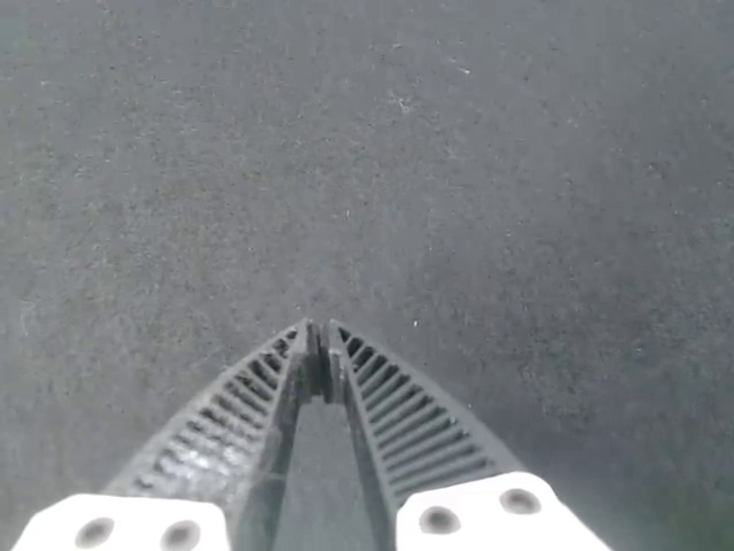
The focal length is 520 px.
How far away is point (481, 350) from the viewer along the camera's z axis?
168mm

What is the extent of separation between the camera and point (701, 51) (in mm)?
191

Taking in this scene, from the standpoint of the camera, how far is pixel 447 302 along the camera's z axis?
0.574 ft

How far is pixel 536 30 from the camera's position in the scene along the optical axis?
20.4cm

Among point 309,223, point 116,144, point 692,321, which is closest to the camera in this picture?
point 692,321

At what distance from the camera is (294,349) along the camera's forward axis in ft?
0.39

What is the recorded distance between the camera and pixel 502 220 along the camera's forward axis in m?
0.18

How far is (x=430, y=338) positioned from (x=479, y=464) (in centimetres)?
8.4

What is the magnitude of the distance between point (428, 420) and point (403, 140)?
0.12 meters

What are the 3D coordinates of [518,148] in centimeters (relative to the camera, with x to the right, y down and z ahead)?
(5.8, -4.3, 18.9)

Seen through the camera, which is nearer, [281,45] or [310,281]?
[310,281]

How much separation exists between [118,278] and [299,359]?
11.1 centimetres

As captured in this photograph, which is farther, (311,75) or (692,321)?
(311,75)

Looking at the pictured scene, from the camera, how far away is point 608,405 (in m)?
0.16

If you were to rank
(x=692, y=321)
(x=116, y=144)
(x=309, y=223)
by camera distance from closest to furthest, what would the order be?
1. (x=692, y=321)
2. (x=309, y=223)
3. (x=116, y=144)

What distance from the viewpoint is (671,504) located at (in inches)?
5.81

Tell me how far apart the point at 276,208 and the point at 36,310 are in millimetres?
98

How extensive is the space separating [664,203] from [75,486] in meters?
0.22

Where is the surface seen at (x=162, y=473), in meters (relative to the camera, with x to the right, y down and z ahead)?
(-0.032, 0.034, 0.085)

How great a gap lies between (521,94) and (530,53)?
0.74 inches

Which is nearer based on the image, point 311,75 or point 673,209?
point 673,209

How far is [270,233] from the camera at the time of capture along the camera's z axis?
0.19 m

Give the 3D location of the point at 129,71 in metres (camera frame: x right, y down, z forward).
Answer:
(-0.100, -0.085, 0.227)
